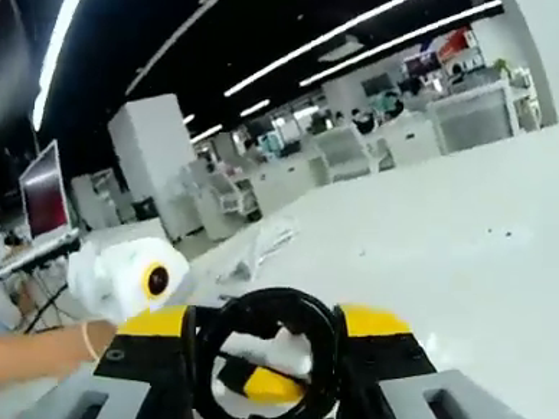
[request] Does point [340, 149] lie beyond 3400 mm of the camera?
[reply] No.
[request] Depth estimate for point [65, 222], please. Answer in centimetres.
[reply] Estimated at 62.6 cm.
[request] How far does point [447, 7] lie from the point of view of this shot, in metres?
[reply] Depth: 3.493 m.
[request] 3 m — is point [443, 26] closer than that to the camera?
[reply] No.
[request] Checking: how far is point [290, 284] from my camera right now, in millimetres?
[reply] 452 mm or so.
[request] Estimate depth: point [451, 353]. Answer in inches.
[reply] Point [451, 353] sits about 8.0 in away.
